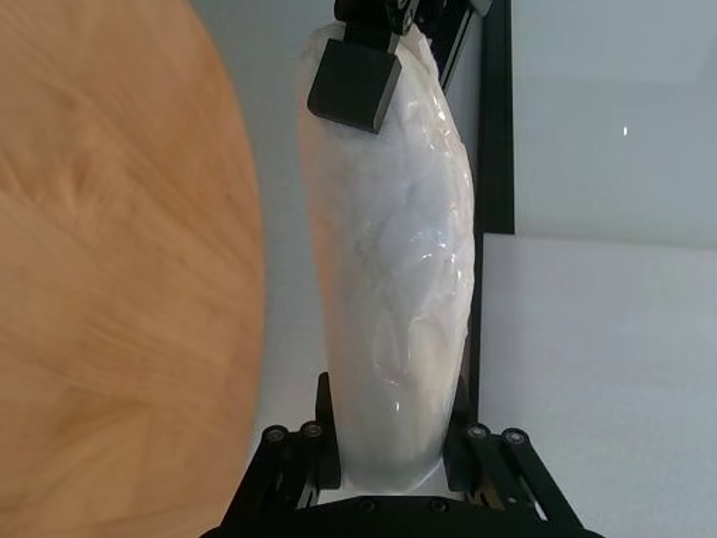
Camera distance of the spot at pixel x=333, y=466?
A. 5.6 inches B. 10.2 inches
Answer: A
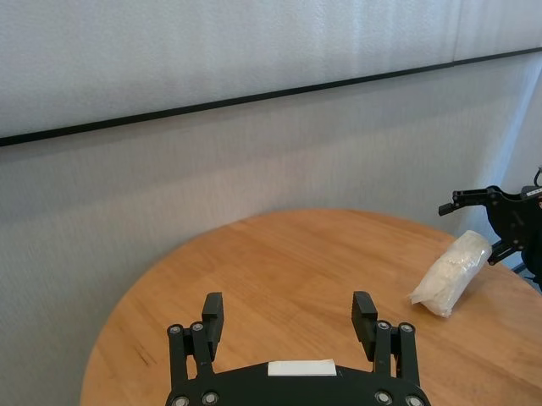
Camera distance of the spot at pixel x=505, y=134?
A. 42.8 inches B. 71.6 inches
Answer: A
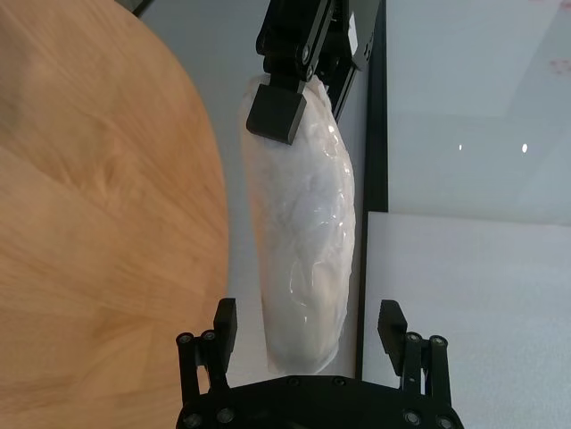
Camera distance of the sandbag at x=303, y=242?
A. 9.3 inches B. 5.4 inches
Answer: B
